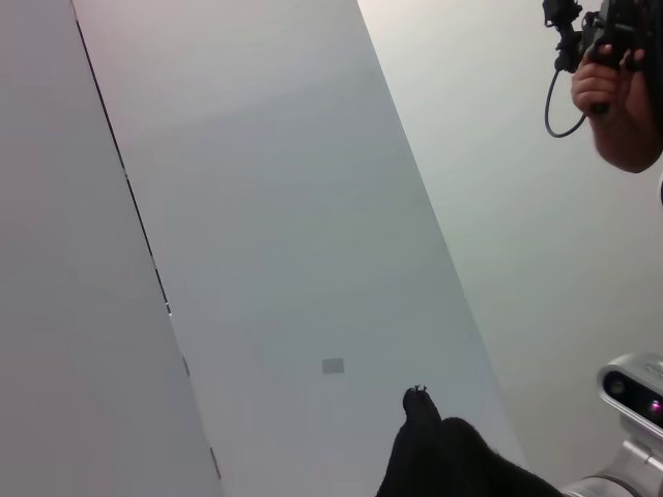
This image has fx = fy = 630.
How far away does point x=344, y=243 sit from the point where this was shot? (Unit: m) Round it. ~0.90 m
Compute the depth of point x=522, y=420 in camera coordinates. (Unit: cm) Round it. ~183 cm
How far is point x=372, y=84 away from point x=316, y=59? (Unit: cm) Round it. ~9 cm
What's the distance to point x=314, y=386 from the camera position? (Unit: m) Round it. ~0.89 m
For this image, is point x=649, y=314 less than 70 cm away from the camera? no
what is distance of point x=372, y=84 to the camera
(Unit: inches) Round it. ~36 in
